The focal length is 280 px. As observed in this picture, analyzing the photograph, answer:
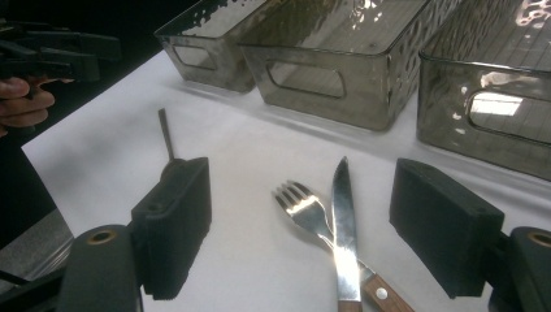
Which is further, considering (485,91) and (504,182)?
(504,182)

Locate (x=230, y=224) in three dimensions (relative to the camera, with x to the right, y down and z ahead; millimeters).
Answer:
(-36, 56, 231)

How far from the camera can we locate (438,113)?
19.2cm

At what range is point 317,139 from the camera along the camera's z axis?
26.5cm

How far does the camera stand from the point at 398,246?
0.587 feet

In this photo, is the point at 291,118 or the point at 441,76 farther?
the point at 291,118

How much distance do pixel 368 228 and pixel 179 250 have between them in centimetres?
15.2

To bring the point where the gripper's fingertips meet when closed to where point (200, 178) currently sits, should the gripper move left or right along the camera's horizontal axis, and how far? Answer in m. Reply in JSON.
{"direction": "left", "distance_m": 0.031}

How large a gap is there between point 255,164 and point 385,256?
13.8 centimetres

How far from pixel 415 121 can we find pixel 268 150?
13.4cm

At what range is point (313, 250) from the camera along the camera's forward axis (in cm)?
19.4

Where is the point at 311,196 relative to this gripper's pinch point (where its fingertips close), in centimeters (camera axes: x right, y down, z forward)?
(1.8, 2.4, 9.6)

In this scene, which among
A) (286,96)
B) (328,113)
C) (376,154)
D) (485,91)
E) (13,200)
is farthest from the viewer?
(13,200)

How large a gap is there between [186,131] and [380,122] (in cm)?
22.2

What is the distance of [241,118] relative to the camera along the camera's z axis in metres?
0.325

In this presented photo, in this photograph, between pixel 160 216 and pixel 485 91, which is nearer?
pixel 160 216

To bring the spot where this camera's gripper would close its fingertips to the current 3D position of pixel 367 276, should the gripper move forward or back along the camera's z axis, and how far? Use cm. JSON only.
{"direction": "forward", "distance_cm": 5.3}

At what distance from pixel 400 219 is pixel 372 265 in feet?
0.322

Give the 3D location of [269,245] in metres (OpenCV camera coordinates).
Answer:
(-0.004, 0.065, 0.208)

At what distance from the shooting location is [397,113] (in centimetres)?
24.6

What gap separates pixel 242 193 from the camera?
0.817 ft

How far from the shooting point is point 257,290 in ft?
0.616

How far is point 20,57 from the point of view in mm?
237

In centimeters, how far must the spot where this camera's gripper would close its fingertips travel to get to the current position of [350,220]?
9.5

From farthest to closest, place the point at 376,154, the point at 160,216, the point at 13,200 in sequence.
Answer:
the point at 13,200 > the point at 376,154 > the point at 160,216

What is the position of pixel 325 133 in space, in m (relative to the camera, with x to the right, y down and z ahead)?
(0.048, -0.022, 0.268)

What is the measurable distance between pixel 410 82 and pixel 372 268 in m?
0.163
